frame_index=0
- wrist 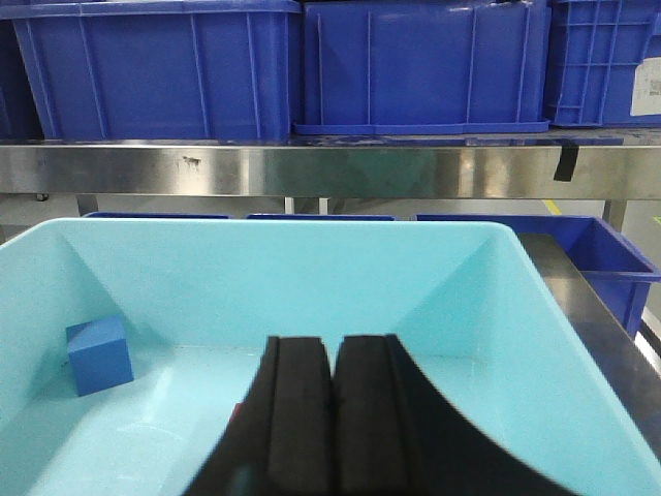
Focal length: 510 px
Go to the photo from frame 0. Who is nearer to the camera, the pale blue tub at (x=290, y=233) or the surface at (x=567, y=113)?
pale blue tub at (x=290, y=233)

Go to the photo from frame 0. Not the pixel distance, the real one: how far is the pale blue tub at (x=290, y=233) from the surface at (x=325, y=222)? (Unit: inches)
1.0

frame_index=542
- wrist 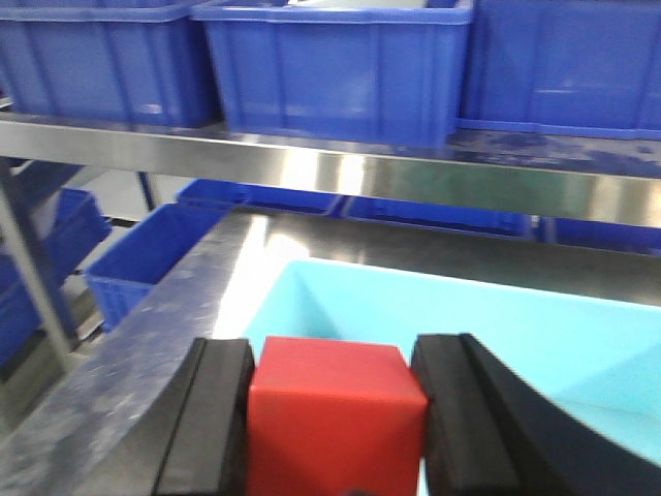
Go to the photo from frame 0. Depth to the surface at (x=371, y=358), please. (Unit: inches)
3.8

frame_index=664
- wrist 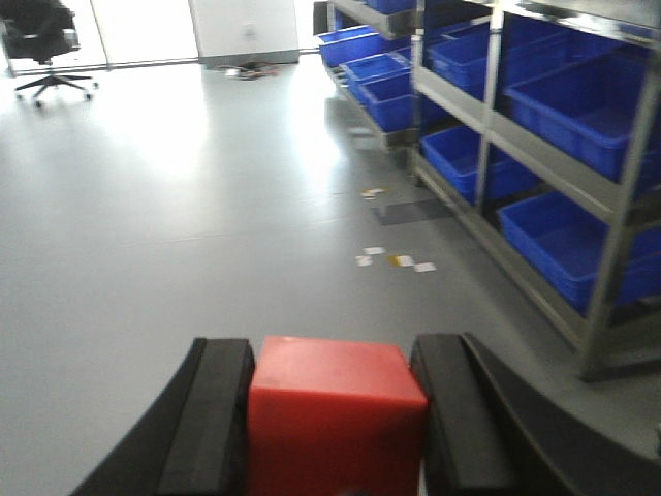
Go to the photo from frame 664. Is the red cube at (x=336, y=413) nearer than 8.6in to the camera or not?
Yes

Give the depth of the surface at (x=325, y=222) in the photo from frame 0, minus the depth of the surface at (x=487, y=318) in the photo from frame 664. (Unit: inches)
-51.2

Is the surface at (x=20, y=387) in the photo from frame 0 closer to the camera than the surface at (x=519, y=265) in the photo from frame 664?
Yes

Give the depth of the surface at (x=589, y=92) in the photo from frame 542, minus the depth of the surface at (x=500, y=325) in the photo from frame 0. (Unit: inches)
14.5

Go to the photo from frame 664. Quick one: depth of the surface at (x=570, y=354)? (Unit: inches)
59.1

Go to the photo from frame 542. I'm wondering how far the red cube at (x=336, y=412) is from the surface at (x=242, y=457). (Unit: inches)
0.7

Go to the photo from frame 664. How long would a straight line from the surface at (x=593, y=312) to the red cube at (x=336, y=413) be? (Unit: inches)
54.4

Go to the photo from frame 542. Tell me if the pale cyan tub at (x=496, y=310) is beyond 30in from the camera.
No

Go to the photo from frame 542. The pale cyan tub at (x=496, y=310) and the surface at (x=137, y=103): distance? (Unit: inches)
23.2

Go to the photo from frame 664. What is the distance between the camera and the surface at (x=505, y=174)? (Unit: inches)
74.5

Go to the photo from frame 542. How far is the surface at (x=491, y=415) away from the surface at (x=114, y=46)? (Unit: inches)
29.7

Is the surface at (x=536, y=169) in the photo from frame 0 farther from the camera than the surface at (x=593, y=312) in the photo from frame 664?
No

